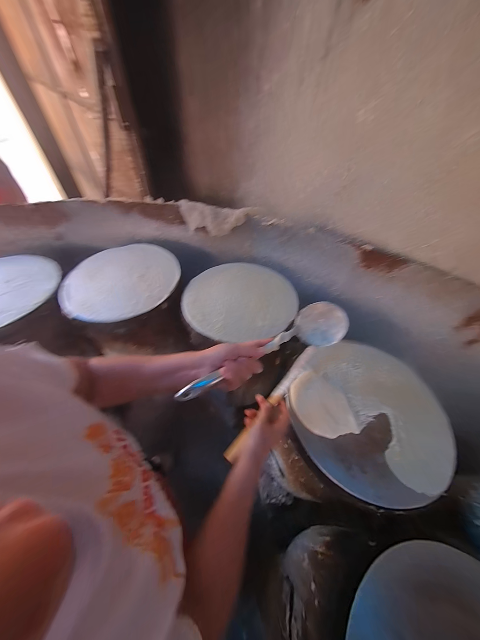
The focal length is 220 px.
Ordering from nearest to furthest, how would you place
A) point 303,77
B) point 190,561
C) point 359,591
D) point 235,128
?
point 190,561 → point 359,591 → point 303,77 → point 235,128

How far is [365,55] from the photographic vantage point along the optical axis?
0.548 metres

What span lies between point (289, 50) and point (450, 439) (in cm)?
114.1

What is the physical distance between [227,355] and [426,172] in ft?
2.393

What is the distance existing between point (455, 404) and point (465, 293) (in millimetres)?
409

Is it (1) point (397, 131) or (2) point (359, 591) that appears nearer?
(2) point (359, 591)

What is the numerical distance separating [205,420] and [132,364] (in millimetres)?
822

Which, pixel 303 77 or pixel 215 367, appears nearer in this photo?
pixel 215 367

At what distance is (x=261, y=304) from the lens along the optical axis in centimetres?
69.8

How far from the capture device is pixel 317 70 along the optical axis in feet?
2.102

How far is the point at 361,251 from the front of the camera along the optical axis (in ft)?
2.435

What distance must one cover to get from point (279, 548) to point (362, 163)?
1.445 metres

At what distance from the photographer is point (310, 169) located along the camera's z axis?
2.625 ft

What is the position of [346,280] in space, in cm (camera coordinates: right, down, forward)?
(40.5, -15.1, 83.5)

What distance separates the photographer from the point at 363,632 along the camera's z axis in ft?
1.134

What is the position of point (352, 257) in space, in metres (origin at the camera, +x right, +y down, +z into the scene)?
(0.395, -0.219, 0.771)

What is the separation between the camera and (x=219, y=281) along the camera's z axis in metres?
0.773

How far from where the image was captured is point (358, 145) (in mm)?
665

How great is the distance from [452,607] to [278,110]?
1280mm

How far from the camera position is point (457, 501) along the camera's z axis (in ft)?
1.784

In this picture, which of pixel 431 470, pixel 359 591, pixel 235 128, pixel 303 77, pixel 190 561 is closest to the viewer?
pixel 190 561

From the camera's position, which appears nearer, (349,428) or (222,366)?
(222,366)

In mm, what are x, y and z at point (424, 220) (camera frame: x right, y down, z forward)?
(543, -294, 646)
